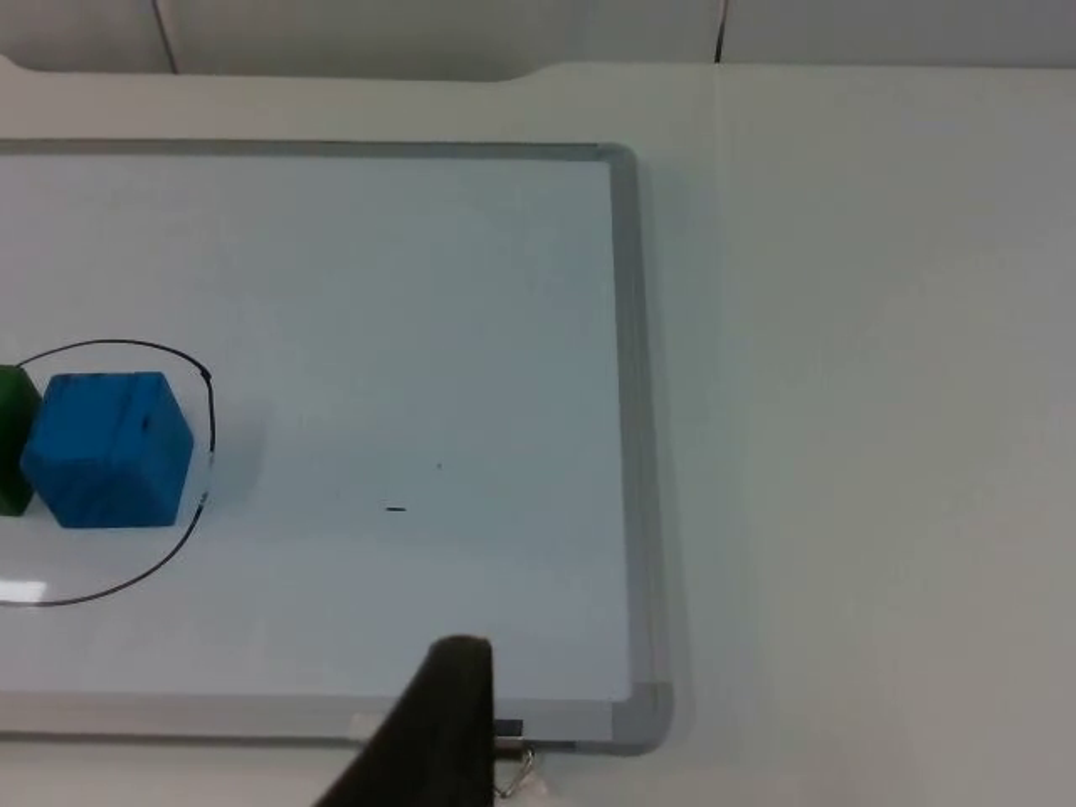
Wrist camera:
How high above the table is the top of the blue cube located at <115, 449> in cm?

5.9 centimetres

